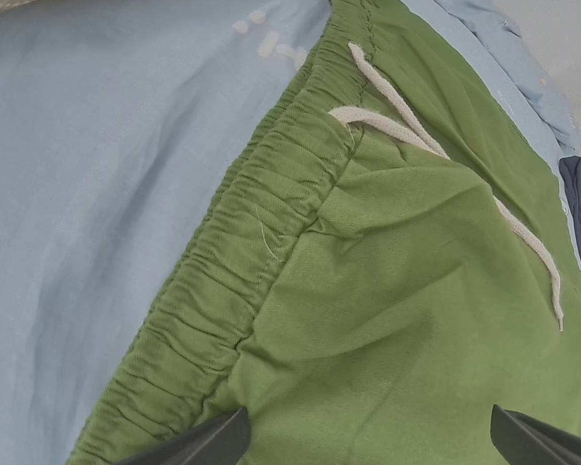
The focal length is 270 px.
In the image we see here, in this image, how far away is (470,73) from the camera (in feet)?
0.73

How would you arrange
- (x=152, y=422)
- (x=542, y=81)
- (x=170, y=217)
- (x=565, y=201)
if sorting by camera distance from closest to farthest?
(x=152, y=422), (x=170, y=217), (x=565, y=201), (x=542, y=81)

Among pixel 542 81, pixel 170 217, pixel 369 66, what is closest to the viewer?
pixel 170 217

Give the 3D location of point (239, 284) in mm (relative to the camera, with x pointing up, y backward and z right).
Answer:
(-16, -86, -17)

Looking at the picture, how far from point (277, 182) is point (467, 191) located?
0.265 ft

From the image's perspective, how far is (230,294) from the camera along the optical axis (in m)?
0.09

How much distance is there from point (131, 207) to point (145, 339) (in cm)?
4.6

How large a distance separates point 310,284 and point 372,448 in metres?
0.07

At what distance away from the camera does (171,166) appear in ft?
0.34

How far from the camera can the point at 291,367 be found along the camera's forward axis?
0.276 feet

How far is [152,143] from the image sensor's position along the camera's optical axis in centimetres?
10.5

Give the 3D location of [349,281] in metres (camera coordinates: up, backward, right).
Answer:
(-0.018, -0.095, 0.021)

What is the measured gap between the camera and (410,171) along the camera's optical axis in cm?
10.4

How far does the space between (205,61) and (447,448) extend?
21.2cm

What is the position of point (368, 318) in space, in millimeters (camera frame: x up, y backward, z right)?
(-31, -90, 28)

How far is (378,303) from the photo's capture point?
9.3 cm

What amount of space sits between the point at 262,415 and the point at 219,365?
0.02m

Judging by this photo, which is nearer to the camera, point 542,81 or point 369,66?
point 369,66

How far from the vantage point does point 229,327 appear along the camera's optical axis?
0.08m

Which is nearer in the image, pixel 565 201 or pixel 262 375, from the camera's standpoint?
pixel 262 375

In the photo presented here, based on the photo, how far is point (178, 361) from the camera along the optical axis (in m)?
0.08

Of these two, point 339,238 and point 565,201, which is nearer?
point 339,238

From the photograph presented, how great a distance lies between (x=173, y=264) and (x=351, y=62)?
0.432ft
